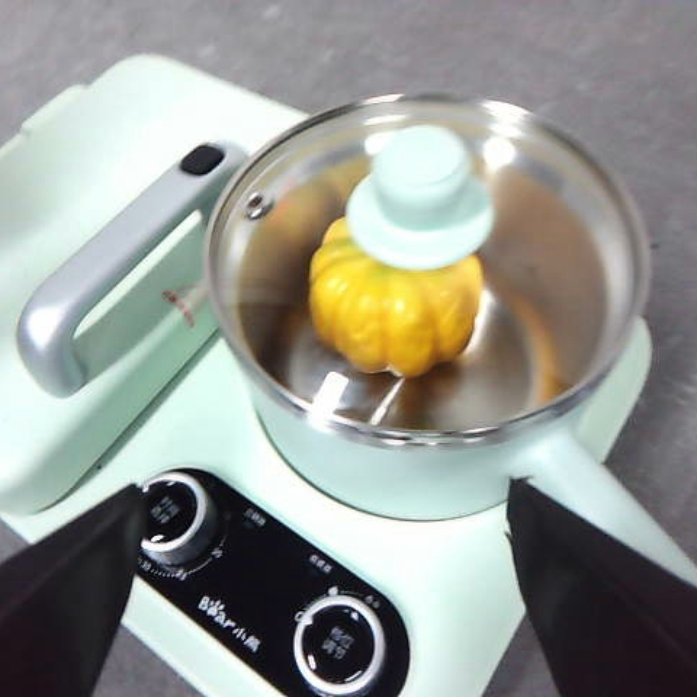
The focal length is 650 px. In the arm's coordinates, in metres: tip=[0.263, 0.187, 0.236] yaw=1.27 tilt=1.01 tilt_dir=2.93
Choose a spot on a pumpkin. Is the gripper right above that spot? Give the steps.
Pumpkin: pixel (398, 312)
Going straight down, the gripper lands at: (375, 656)
Offset right in the picture ≈ 0.017 m
Offset up in the picture ≈ 0.125 m
Picture right, in the arm's axes = (cos(yaw), sin(yaw)) = (cos(1.27), sin(1.27)) = (0.296, 0.955)
Picture up, in the arm's axes = (-sin(yaw), cos(yaw)) = (-0.955, 0.296)
Move = offset right × picture right + offset up × picture up = 0.017 × (0.296, 0.955) + 0.125 × (-0.955, 0.296) = (-0.114, 0.053) m
New position = tip + move = (0.263, 0.187) + (-0.114, 0.053) = (0.149, 0.240) m
Distance to move = √((-0.114)² + 0.053²) = 0.126 m
Lined up (within 0.02 m)? 0.126 ≥ 0.02, so no
